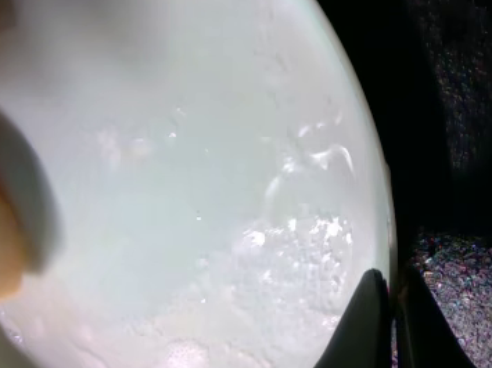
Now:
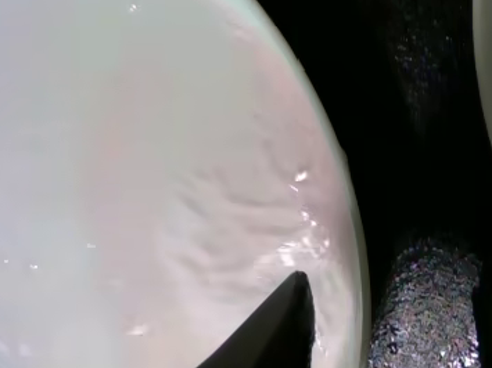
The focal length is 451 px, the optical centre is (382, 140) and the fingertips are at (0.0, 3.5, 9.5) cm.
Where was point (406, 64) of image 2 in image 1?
[480, 77]
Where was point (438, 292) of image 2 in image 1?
out of view
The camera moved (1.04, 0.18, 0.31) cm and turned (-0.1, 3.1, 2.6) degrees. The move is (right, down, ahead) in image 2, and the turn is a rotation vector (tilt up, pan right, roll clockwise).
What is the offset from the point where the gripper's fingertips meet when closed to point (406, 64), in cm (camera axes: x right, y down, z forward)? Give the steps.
In image 1: (480, 77)
Lens distortion: small
With the camera's turn undone = (480, 77) rotated by (0.1, -3.1, -2.6) degrees = (452, 73)
Shift in x = 452 - 406 = 46 px
Pixels from centre = 452 - 382 = 70 px
Depth = (focal length * move right - pixels from centre * move ahead) / shift = (451 * 1.04 - 70 * 0.31) / 46 = (469.04 - 21.7) / 46 = 447.34 / 46 = 9.7 cm
Right of the camera = (x - centre x) * depth / focal length = (406 - 382) * 9.7 / 451 = 0.5 cm
Down from the camera = (y - centre y) * depth / focal length = (64 - 140) * 9.7 / 451 = -1.6 cm
From the fingertips = (right, down, depth) - fingertips = (0.5, -1.6, 9.7) - (0.0, 3.5, 9.5) = (0.5, -5.1, 0.2) cm
If I closed now, would that point be between the fingertips? no
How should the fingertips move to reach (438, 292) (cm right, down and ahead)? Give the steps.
In image 1: out of view, so can't triangulate
Depth by eye ≈ 10.6 cm
Right of the camera = (x - centre x) * depth / focal length = (438 - 382) * 10.6 / 451 = 1.3 cm
Down from the camera = (y - centre y) * depth / focal length = (292 - 140) * 10.6 / 451 = 3.6 cm
From the fingertips = (right, down, depth) - fingertips = (1.3, 3.6, 10.6) - (0.0, 3.5, 9.5) = (1.3, 0.1, 1.1) cm
If I closed now, would that point be between the fingertips? maybe
